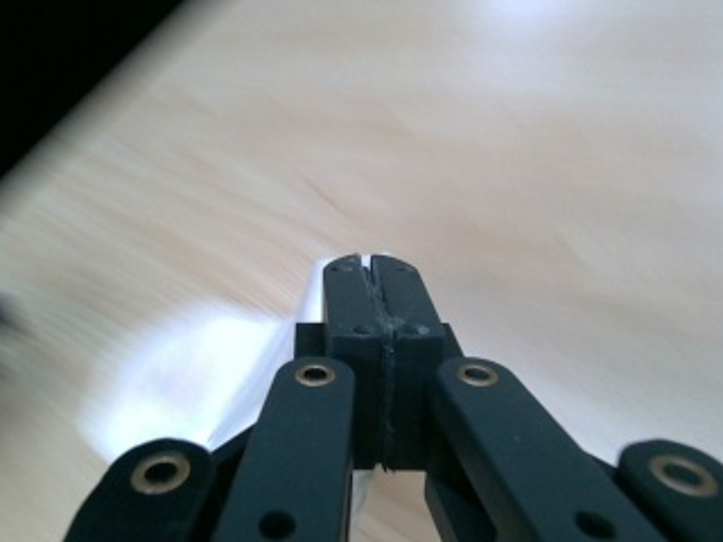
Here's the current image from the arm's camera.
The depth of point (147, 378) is 23.3cm.
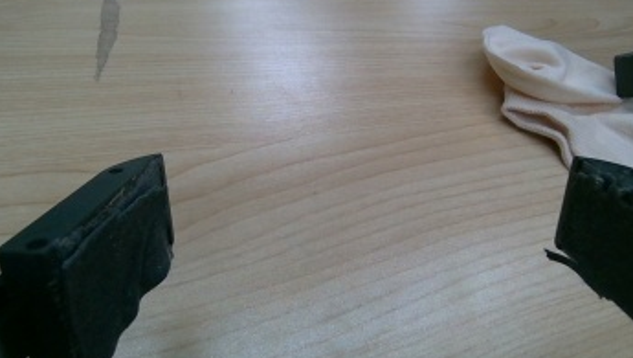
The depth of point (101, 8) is 21.6cm.
